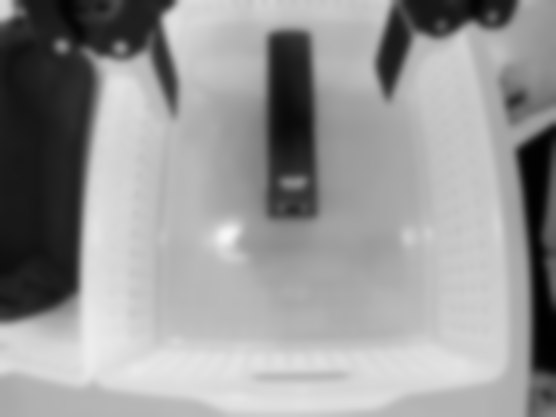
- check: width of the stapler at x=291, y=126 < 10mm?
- no
